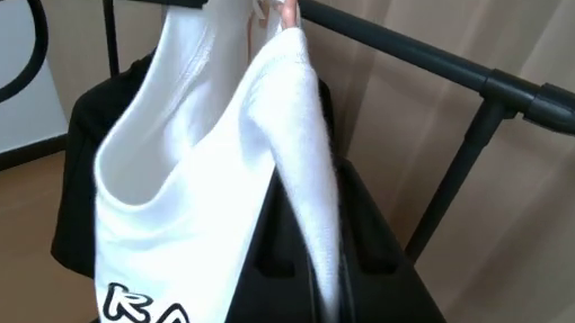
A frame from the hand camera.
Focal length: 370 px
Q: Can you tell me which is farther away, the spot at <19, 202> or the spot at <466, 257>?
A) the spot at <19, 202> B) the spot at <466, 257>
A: A
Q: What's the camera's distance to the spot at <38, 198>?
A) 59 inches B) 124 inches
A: A
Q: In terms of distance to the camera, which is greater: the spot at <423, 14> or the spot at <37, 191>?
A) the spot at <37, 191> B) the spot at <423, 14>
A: A
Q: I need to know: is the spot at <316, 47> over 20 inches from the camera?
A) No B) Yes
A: B
